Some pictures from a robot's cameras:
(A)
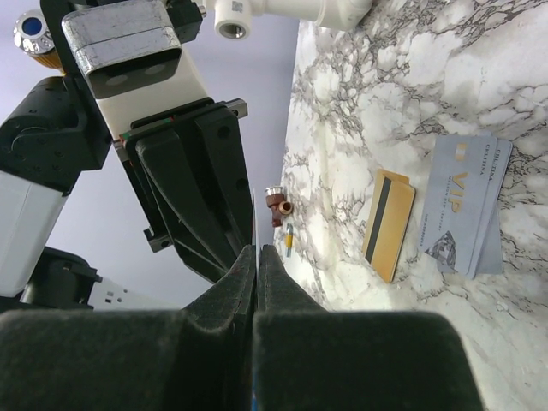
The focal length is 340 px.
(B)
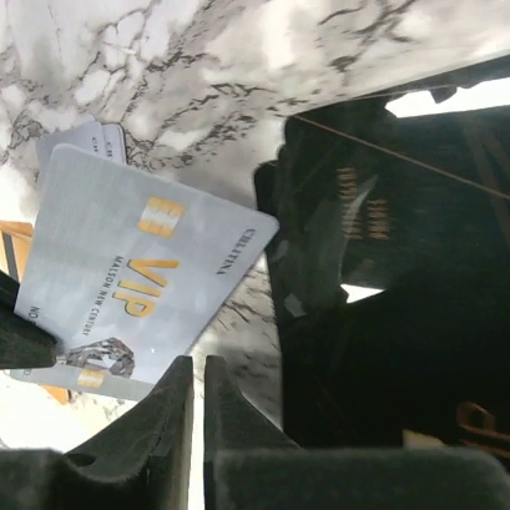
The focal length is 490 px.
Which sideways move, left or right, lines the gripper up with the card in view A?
right

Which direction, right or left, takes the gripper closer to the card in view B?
left

